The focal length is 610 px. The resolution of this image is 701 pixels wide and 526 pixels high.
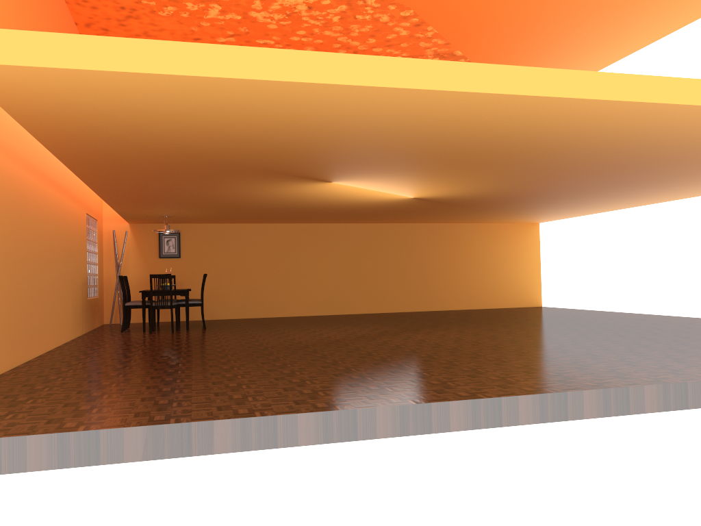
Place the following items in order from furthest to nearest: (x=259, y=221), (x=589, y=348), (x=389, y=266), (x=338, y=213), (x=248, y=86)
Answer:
1. (x=389, y=266)
2. (x=259, y=221)
3. (x=338, y=213)
4. (x=589, y=348)
5. (x=248, y=86)

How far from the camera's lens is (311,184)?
662 centimetres

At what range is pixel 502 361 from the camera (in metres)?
4.76

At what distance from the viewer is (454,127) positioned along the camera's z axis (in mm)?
4227

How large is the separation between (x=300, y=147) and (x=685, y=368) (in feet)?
10.6

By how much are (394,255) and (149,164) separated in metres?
6.95

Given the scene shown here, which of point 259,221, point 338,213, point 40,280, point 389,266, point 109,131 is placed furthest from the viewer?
point 389,266

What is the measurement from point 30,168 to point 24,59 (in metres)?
3.28

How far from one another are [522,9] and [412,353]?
524cm

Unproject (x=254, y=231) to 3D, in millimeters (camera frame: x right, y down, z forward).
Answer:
(-1747, -566, 11028)

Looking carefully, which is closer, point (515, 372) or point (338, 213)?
point (515, 372)

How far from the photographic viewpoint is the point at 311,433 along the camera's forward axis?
3124 mm

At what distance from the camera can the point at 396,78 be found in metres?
3.30

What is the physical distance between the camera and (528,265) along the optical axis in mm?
12410

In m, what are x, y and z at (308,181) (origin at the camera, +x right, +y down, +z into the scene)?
(-0.44, -0.86, 6.38)

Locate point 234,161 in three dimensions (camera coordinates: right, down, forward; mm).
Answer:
(-999, -875, 5225)

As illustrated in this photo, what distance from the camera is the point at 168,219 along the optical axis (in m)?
9.95

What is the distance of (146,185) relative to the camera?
639 centimetres

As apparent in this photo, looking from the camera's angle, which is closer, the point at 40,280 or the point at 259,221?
the point at 40,280

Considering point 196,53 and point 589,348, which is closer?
point 196,53

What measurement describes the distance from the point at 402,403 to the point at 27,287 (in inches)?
157

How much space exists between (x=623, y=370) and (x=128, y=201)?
235 inches

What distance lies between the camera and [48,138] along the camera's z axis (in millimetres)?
4255
